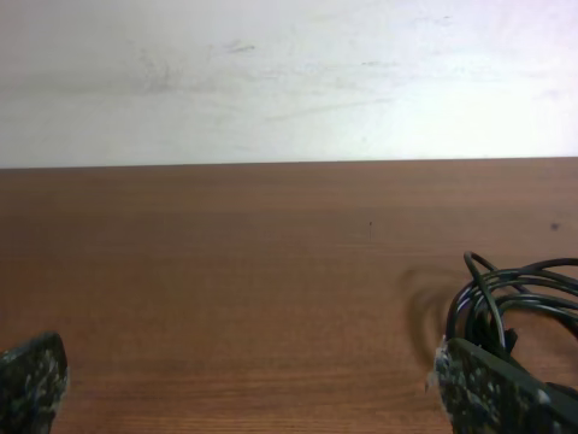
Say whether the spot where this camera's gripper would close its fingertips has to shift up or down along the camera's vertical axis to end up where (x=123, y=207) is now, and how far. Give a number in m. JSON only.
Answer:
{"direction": "up", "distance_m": 0.046}

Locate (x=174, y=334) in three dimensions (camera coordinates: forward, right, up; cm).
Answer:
(31.6, -9.5, -9.7)

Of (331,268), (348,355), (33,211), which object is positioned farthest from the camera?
(33,211)

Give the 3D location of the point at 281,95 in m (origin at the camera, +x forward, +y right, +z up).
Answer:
(0.575, -0.013, 0.178)

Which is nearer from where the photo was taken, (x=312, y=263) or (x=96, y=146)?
(x=312, y=263)

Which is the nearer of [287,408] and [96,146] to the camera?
[287,408]

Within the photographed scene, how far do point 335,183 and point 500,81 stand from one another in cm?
27.8

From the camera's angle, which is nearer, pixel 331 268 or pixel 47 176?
pixel 331 268

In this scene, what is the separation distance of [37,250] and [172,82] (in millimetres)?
296

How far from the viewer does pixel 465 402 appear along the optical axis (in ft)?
0.294

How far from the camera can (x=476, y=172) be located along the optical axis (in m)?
0.586

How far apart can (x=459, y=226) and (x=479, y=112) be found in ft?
0.756

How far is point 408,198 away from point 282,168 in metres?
0.193

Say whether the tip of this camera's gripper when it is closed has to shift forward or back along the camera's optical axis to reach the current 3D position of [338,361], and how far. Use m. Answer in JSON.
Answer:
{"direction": "forward", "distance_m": 0.202}

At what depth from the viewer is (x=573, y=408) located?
0.220 feet

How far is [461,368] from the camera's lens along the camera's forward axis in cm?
9.1

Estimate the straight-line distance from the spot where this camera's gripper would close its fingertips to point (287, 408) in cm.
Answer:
19.3

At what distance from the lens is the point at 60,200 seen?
0.516 meters

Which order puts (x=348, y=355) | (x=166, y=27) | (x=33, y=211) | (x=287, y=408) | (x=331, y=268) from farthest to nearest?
(x=166, y=27) > (x=33, y=211) > (x=331, y=268) > (x=348, y=355) > (x=287, y=408)

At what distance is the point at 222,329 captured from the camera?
32.1 centimetres

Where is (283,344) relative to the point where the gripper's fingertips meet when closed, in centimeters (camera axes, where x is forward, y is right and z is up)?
(21.5, 0.3, -6.7)

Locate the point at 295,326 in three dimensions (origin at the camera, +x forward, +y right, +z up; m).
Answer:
(0.326, 0.005, -0.091)

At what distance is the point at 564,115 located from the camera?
604mm

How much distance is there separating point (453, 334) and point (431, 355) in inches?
0.98

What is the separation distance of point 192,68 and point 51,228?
289 mm

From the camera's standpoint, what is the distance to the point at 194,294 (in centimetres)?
35.6

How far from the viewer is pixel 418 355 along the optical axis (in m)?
0.303
